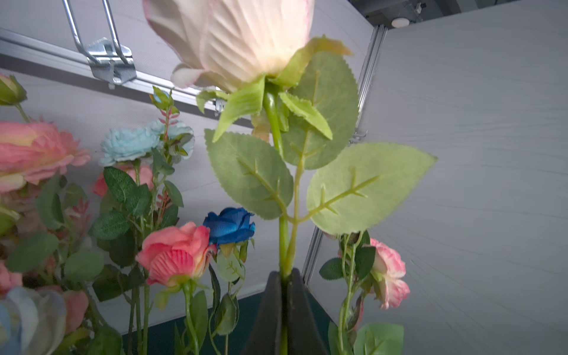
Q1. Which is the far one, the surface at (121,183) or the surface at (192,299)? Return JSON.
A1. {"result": "surface at (121,183)"}

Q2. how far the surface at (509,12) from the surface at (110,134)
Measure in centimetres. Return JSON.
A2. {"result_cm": 78}

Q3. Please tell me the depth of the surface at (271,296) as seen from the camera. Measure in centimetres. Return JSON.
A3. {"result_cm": 8}

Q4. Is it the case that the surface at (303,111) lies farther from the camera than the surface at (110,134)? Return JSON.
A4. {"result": false}

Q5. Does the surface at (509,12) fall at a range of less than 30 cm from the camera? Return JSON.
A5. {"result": false}

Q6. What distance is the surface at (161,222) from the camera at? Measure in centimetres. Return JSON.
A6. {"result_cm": 29}

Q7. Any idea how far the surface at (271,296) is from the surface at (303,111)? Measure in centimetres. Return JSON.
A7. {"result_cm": 7}

